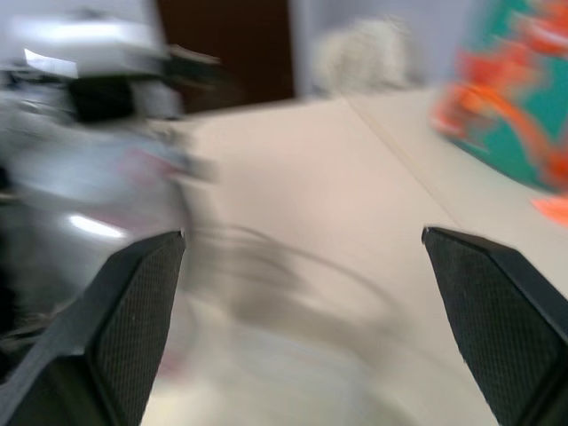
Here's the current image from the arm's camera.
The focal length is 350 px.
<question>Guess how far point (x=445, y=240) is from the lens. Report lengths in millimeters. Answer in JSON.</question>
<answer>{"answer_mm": 90}</answer>
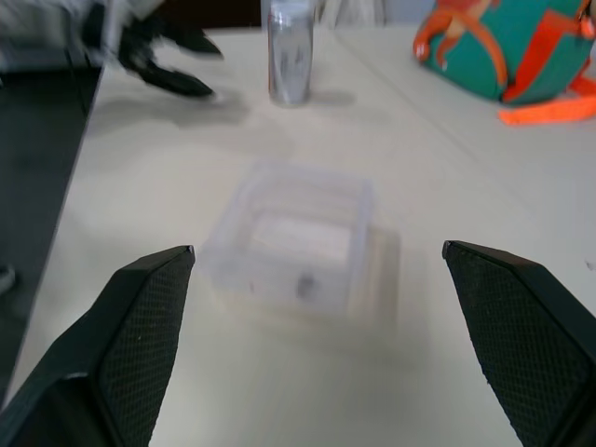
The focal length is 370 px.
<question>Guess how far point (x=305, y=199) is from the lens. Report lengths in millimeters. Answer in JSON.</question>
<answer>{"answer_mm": 337}</answer>
